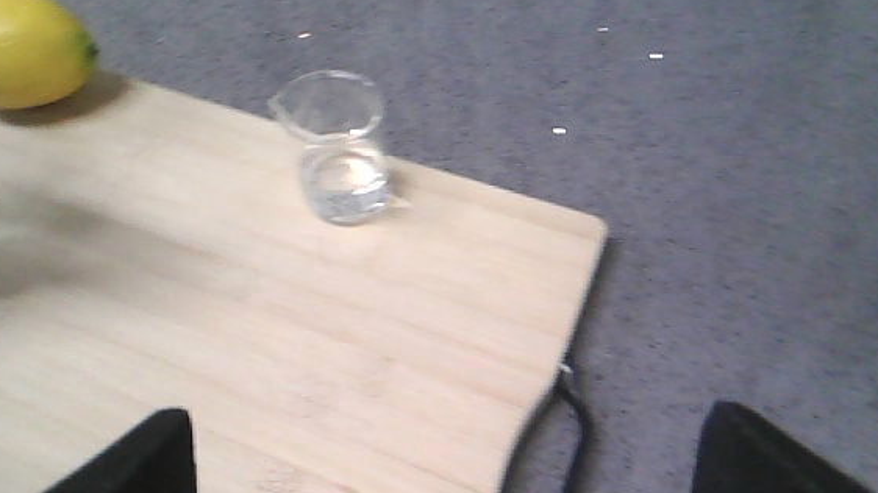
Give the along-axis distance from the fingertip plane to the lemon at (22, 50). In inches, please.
around 12 inches
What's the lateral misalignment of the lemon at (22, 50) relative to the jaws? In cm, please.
left: 22 centimetres
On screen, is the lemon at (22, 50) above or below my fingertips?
above
